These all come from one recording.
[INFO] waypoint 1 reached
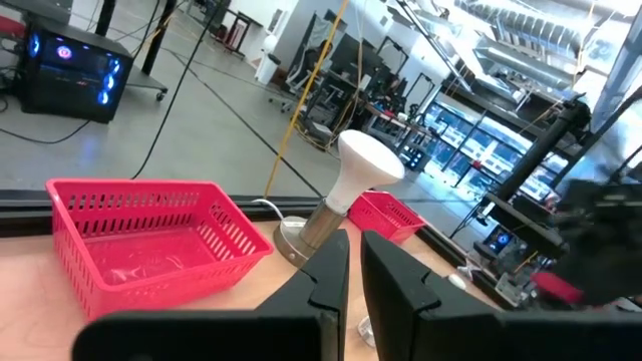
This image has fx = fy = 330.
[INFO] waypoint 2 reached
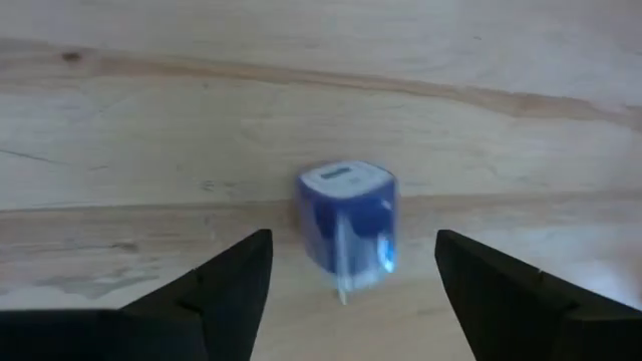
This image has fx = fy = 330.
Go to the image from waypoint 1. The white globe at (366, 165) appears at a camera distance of 36.3cm.
